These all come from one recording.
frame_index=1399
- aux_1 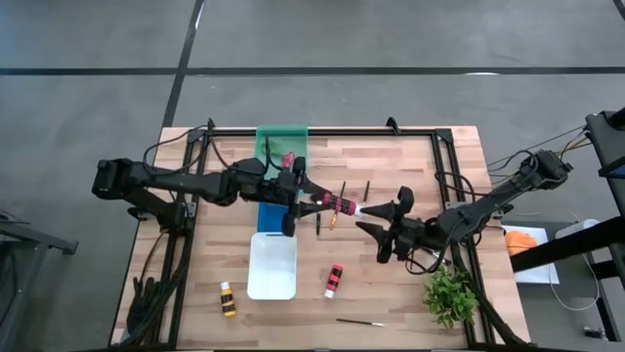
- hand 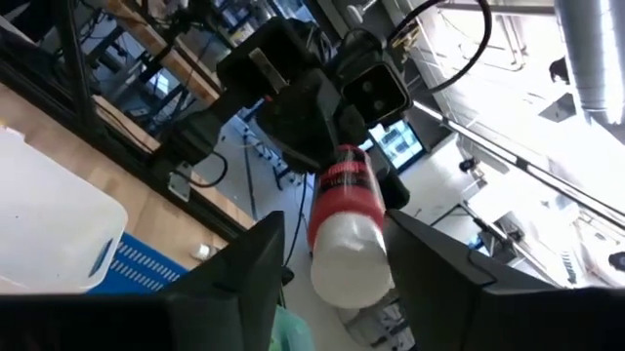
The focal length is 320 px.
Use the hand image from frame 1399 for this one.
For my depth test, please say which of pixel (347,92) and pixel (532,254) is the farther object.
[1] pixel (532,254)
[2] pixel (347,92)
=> 1
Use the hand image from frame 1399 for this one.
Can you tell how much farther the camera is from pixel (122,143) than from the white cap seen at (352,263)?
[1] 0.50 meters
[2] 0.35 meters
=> 1
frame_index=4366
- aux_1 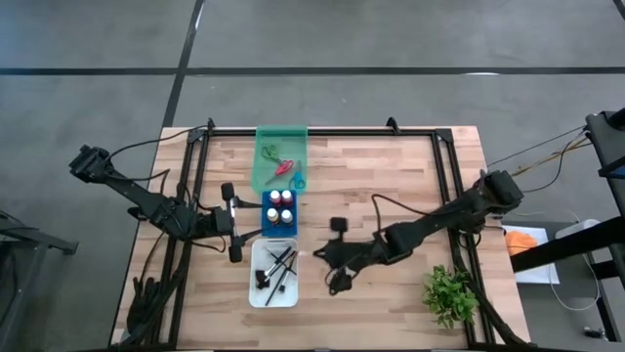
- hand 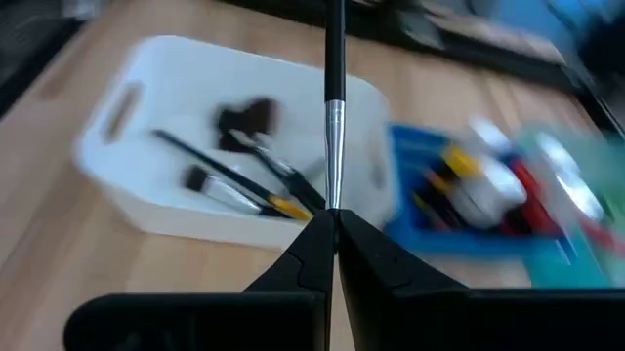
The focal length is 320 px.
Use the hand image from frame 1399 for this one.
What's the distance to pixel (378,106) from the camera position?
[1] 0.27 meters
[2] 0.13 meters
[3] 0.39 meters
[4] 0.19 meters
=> 1
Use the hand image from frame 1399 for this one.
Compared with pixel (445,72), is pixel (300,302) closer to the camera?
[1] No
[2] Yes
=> 2
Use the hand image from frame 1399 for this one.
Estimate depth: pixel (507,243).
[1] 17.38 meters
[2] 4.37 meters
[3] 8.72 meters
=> 2
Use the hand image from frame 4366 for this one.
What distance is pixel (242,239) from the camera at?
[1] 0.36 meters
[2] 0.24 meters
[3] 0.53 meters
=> 2
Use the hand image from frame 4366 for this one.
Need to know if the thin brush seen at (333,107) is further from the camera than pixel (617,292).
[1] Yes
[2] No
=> 1
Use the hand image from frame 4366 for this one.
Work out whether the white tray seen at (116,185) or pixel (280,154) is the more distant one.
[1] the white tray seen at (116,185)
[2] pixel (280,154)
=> 2
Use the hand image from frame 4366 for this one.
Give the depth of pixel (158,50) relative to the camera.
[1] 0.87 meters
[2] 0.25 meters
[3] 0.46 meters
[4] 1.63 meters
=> 2
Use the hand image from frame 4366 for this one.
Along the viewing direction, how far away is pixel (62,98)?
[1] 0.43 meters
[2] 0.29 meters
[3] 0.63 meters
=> 2
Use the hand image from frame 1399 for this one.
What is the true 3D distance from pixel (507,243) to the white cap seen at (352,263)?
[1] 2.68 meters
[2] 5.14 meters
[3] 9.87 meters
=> 2
